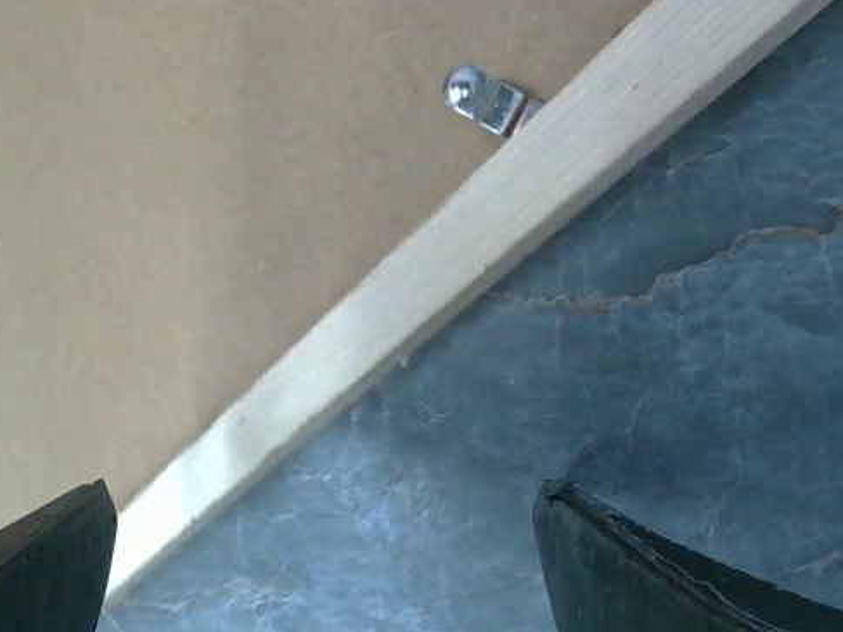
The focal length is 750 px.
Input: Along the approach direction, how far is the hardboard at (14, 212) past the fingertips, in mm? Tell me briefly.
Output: 97 millimeters from the fingertips.
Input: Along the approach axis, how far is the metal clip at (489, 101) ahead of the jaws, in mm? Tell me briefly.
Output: 55 millimeters ahead.
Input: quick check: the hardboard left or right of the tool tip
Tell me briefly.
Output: Easy: left.
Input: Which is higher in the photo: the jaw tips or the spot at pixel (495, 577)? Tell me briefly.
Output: The jaw tips are higher in the photo.
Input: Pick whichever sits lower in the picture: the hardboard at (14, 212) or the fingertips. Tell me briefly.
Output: In the picture, the fingertips appear lower than the hardboard at (14, 212).
